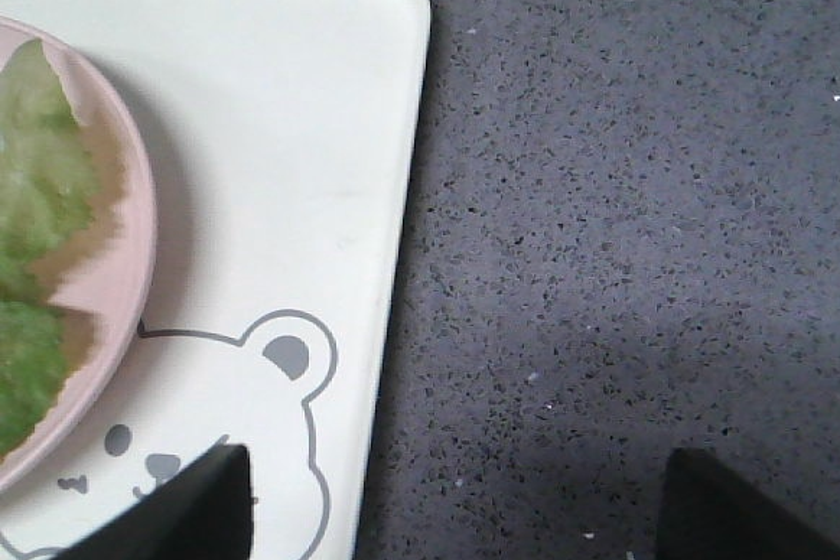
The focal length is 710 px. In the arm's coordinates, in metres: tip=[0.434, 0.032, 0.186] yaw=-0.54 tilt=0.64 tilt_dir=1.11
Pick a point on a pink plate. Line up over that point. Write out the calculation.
Pink plate: pixel (97, 277)
Where the gripper would land: (476, 512)
Error right in the picture ≈ -0.140 m
Error up in the picture ≈ 0.083 m
Picture right, in the arm's axes = (cos(yaw), sin(yaw)) = (cos(-0.54), sin(-0.54)) = (0.858, -0.514)
Picture up, in the arm's axes = (-sin(yaw), cos(yaw)) = (0.514, 0.858)
Move = error right * picture right + error up * picture up = -0.140 * (0.858, -0.514) + 0.083 * (0.514, 0.858) = (-0.077, 0.143) m
Goal = tip + move = (0.434, 0.032) + (-0.077, 0.143) = (0.357, 0.175) m
Distance to move = sqrt((-0.077)^2 + 0.143^2) = 0.162 m
Lined up before the move (within 0.02 m)? 0.162 >= 0.02, so no
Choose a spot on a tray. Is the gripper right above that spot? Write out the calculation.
Tray: pixel (274, 104)
Where the gripper would land: (476, 512)
Error right in the picture ≈ -0.082 m
Error up in the picture ≈ 0.157 m
Picture right, in the arm's axes = (cos(yaw), sin(yaw)) = (cos(-0.54), sin(-0.54)) = (0.858, -0.514)
Picture up, in the arm's axes = (-sin(yaw), cos(yaw)) = (0.514, 0.858)
Move = error right * picture right + error up * picture up = -0.082 * (0.858, -0.514) + 0.157 * (0.514, 0.858) = (0.010, 0.177) m
Goal = tip + move = (0.434, 0.032) + (0.010, 0.177) = (0.444, 0.209) m
Distance to move = sqrt(0.010^2 + 0.177^2) = 0.177 m
Lined up (within 0.02 m)? 0.177 >= 0.02, so no
